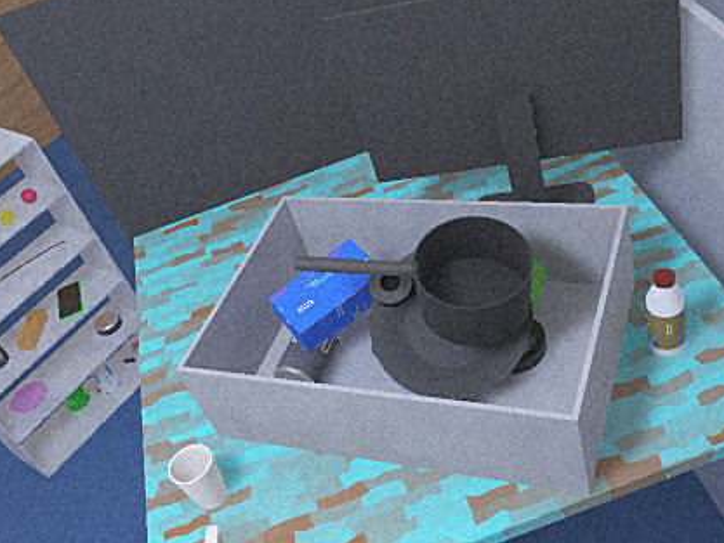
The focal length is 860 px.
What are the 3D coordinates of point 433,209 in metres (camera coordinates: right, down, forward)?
(0.118, -0.103, 1.412)

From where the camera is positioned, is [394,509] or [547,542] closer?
[394,509]

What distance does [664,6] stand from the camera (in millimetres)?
1243

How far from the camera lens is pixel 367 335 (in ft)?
4.799

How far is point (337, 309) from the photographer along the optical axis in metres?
1.348

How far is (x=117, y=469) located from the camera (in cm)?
262.3

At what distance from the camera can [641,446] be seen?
3.822 ft

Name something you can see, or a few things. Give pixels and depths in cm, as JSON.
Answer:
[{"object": "box", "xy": [323, 300], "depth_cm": 135.3}, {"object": "monitor", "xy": [518, 73], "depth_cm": 135.0}, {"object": "pot", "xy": [459, 278], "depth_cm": 130.3}]

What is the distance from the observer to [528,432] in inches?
42.44

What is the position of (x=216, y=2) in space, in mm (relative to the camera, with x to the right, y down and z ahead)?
(-267, -494, 1600)

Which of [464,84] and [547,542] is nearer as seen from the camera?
[464,84]

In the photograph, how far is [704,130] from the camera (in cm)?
135.9

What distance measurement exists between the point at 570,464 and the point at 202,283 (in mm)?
866

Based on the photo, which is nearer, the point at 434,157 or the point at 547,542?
the point at 434,157

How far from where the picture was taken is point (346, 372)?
1415 mm

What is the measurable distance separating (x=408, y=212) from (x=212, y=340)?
385mm

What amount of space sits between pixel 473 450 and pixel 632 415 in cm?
24.4

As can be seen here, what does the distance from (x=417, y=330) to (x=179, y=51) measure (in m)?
0.733
